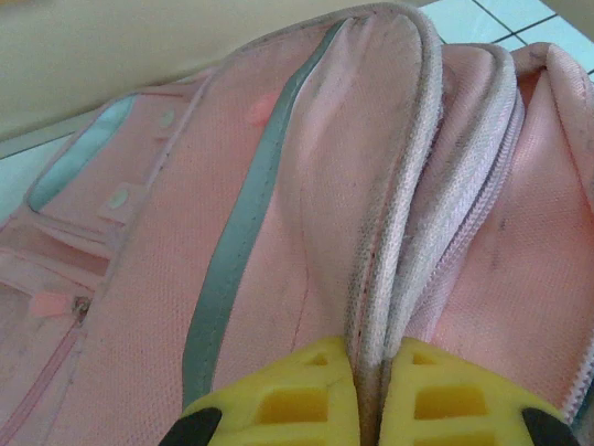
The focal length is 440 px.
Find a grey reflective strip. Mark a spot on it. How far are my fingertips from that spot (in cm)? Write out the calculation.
Where the fingertips would meet: at (357, 362), depth ≈ 9.4 cm
Grey reflective strip: at (94, 139), depth ≈ 37.1 cm
Ahead = object depth - fingertip depth = 37.1 - 9.4 = 27.7 cm
Right of the fingertips ≈ -22.1 cm
Down from the fingertips ≈ -8.9 cm
Total distance = √(ahead² + right² + down²) = √(27.7² + (-22.1)² + (-8.9)²) = 36.5 cm
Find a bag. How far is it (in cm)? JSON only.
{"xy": [370, 183], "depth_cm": 9.7}
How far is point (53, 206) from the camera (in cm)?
33.6
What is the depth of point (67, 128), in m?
0.396
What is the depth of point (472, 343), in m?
0.098
